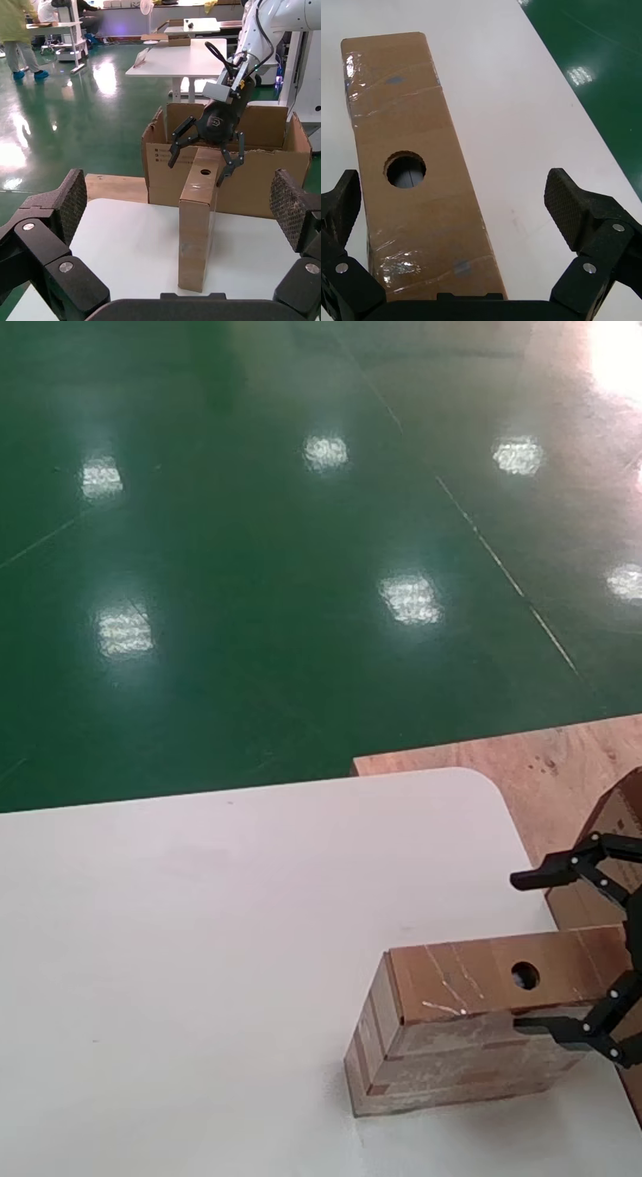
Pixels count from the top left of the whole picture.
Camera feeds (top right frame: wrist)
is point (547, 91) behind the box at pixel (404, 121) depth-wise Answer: Yes.
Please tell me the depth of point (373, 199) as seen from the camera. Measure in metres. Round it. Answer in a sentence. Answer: In camera coordinates, point (373, 199) has a depth of 0.13 m.
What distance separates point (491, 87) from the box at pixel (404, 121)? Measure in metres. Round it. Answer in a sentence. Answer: The distance of point (491, 87) from the box at pixel (404, 121) is about 0.36 m.
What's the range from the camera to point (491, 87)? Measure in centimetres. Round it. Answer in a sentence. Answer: Relative to the camera, point (491, 87) sits at a depth of 49 cm.
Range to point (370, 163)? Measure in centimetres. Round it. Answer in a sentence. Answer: The distance from the camera to point (370, 163) is 14 cm.
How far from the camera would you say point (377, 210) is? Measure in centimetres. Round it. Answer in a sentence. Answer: Relative to the camera, point (377, 210) sits at a depth of 13 cm.
